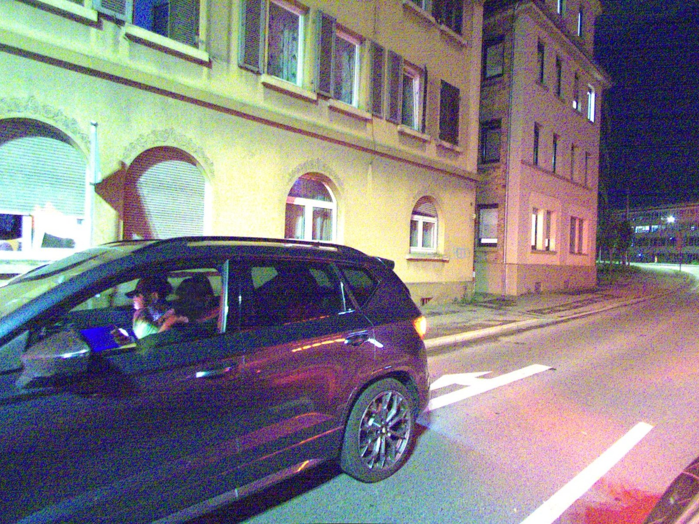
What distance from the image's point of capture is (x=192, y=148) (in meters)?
7.17

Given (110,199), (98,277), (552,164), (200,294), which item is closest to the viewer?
(98,277)

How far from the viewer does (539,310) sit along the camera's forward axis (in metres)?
12.0

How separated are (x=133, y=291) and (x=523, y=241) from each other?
49.5ft

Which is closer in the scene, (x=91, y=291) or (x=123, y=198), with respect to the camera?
(x=91, y=291)

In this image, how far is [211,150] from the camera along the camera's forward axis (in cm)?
740

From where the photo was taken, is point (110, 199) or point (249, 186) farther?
point (249, 186)

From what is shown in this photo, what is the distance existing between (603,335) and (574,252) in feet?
40.0

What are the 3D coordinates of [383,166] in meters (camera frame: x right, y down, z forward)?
(0.82, -2.23, 10.47)

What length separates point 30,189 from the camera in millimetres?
5824

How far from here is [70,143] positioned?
20.1 ft

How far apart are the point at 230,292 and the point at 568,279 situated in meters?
19.6

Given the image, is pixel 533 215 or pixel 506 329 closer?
pixel 506 329

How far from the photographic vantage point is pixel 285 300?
3666 mm

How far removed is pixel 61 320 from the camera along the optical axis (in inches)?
119

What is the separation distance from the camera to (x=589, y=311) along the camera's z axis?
12.3m

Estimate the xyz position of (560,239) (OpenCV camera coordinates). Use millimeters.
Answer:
(8967, -916, 18436)

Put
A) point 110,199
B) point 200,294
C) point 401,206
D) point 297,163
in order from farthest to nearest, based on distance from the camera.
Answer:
point 401,206 → point 297,163 → point 110,199 → point 200,294

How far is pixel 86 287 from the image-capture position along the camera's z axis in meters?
1.87

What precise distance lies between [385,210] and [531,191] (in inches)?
321

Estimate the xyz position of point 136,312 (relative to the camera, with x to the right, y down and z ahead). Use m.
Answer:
(-1.48, 0.34, 3.02)

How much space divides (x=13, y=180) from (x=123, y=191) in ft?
4.34

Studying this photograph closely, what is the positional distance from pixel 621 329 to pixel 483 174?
28.5 ft
